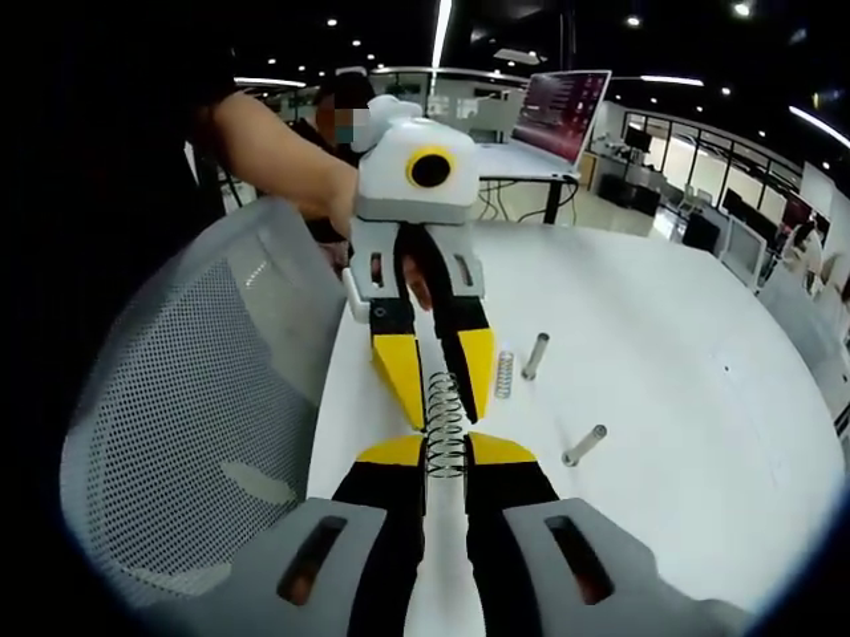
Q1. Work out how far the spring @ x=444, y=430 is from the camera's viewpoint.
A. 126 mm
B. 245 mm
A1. A. 126 mm

